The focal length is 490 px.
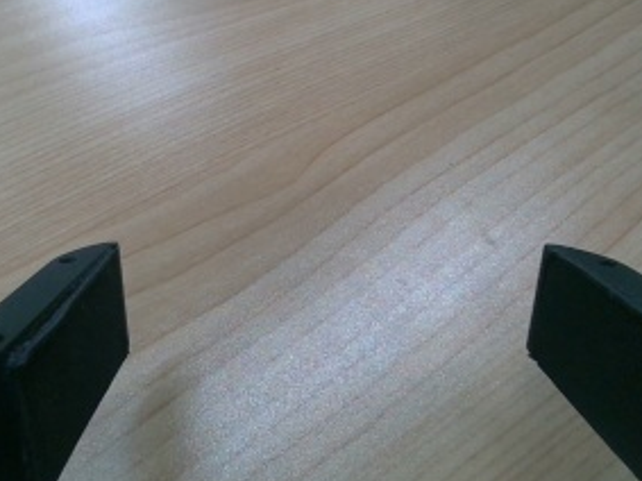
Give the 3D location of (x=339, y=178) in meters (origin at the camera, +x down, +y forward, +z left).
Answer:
(-0.019, 0.149, -0.005)

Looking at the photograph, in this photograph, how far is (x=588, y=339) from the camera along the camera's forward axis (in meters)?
0.083

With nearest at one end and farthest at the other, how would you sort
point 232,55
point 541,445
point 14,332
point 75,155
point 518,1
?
point 14,332, point 541,445, point 75,155, point 232,55, point 518,1

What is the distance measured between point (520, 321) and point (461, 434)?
33mm

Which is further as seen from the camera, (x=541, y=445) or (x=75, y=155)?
(x=75, y=155)

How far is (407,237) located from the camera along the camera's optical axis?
13.7 centimetres

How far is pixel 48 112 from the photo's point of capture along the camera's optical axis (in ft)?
0.543

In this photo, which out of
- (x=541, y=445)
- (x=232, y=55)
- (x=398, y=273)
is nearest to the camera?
(x=541, y=445)

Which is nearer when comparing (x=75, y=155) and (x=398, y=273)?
(x=398, y=273)

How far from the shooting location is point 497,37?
0.191 meters

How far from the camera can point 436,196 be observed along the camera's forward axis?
14.6 centimetres

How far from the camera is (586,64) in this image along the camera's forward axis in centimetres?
18.2

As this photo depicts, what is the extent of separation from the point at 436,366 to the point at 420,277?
24 millimetres

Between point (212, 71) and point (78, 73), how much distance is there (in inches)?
2.00

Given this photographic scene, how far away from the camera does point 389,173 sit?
151 mm

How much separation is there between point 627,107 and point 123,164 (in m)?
0.165

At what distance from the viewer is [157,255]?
0.133 m

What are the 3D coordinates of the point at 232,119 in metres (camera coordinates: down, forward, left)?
(-0.041, 0.164, 0.030)

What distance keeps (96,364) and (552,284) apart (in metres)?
0.082

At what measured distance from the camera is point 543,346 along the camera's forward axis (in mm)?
105

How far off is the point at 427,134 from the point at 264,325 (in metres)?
0.083

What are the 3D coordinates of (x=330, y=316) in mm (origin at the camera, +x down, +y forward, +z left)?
(19, 123, -2)

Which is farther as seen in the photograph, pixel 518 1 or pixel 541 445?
pixel 518 1
